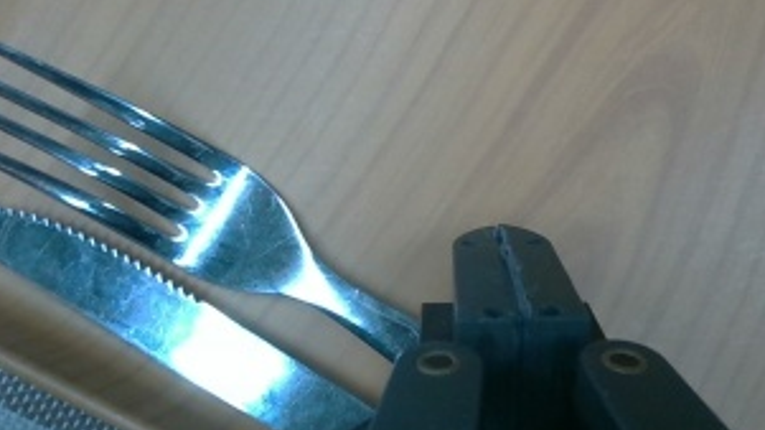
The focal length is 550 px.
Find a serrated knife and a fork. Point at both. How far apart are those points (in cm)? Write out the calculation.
Serrated knife: pixel (189, 337), depth ≈ 11.2 cm
Fork: pixel (237, 242), depth ≈ 11.3 cm
Offset in the image plane ≈ 2.1 cm
Depth offset = 11.3 - 11.2 = 0.1 cm
Straight-line distance = √(offset in the image plane² + depth offset²) = √(2.1² + 0.1²) = 2.1 cm
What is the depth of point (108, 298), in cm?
11.1
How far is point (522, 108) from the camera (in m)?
0.117
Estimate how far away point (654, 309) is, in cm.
11.7
